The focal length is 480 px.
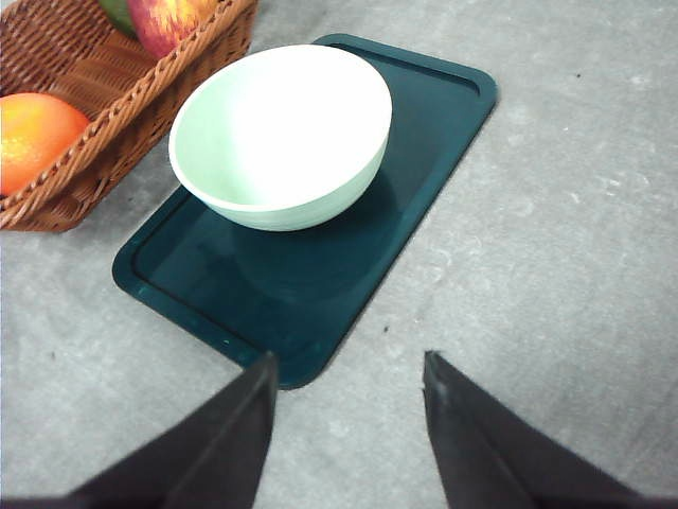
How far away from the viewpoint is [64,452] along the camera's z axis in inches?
10.34

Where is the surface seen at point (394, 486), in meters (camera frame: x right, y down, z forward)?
(0.022, 0.112, 0.232)

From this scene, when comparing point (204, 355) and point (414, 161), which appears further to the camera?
point (414, 161)

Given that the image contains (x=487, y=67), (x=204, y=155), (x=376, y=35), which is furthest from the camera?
(x=376, y=35)

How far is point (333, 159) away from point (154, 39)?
0.555ft

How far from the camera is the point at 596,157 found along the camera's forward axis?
311 millimetres

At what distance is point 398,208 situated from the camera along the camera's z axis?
0.308 metres

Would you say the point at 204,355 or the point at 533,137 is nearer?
the point at 204,355

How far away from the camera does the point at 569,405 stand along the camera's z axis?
0.785 feet

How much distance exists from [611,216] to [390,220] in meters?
0.132

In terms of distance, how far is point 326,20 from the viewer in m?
0.425

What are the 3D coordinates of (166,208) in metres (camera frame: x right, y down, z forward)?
(-0.126, -0.031, 0.333)

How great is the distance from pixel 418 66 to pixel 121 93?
9.66 inches

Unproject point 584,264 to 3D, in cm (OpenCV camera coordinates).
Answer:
(13.5, 0.6, 27.6)

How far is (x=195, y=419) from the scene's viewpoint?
90 mm

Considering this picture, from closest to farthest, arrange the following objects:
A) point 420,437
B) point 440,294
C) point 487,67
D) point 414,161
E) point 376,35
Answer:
point 420,437, point 440,294, point 414,161, point 487,67, point 376,35

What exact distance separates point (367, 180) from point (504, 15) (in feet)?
0.749

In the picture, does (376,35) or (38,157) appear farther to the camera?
(376,35)

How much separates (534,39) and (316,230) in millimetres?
234

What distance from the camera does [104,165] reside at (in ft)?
1.086

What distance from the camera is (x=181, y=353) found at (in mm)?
283

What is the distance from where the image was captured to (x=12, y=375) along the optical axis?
29.1 centimetres

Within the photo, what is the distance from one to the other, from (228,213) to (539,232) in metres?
0.183
